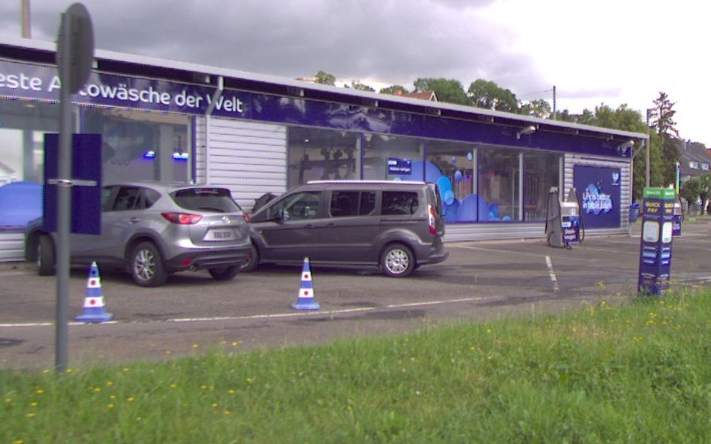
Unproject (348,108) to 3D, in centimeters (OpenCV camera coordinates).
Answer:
(-15, -291, 2056)

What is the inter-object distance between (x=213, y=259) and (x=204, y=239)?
0.34 meters

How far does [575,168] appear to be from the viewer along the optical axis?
28.0 meters

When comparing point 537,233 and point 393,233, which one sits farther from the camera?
point 537,233

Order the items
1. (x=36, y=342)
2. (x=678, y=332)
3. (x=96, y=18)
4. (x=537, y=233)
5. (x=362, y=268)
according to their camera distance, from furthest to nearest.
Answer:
(x=537, y=233) > (x=362, y=268) > (x=36, y=342) > (x=678, y=332) > (x=96, y=18)

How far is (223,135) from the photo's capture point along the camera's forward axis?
59.5 ft

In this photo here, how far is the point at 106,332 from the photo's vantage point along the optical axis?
26.9 feet

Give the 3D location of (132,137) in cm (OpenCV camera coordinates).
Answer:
(-526, -194, 1898)

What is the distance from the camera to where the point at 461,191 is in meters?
25.2

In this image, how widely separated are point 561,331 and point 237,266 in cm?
771

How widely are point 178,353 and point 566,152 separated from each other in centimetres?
2282

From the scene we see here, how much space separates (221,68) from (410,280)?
6699mm

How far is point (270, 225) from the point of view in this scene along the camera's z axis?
1510 centimetres

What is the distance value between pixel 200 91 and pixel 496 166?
13.4 m

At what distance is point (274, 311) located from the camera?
9763 mm

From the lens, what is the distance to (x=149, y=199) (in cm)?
1282

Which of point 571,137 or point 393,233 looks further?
point 571,137

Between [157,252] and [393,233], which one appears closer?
[157,252]

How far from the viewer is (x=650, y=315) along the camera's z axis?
25.0 feet

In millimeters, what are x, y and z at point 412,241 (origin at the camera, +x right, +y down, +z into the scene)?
(1092, 349, 14487)

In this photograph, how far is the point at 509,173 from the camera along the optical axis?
29.1 meters

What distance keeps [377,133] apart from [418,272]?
315 inches

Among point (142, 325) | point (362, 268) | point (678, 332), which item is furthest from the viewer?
point (362, 268)
